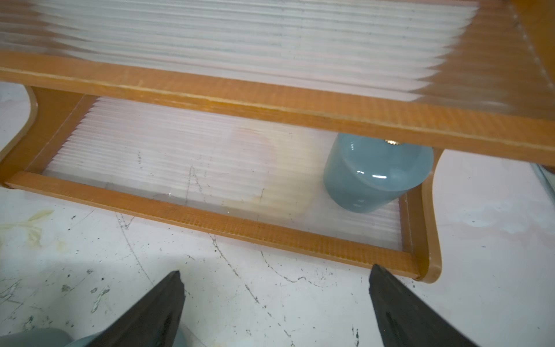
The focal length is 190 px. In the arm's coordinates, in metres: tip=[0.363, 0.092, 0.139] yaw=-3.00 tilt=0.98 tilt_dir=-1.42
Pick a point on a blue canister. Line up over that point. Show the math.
Blue canister: pixel (373, 169)
Going straight down, the gripper lands at: (277, 285)
Error right in the image ≈ 0.074 m
Error up in the image ≈ 0.072 m
Image right, in the arm's axes = (cos(yaw), sin(yaw)) = (cos(-3.00), sin(-3.00)) = (-0.990, -0.141)
Image up, in the arm's axes = (-sin(yaw), cos(yaw)) = (0.141, -0.990)
Move = error right · image right + error up · image up = 0.074 · (-0.990, -0.141) + 0.072 · (0.141, -0.990) = (-0.063, -0.082) m
New position = tip + move = (0.363, 0.092) + (-0.063, -0.082) = (0.300, 0.010) m
Length of the move = √((-0.063)² + (-0.082)²) = 0.103 m
Lined up already (within 0.02 m)? 0.103 ≥ 0.02, so no
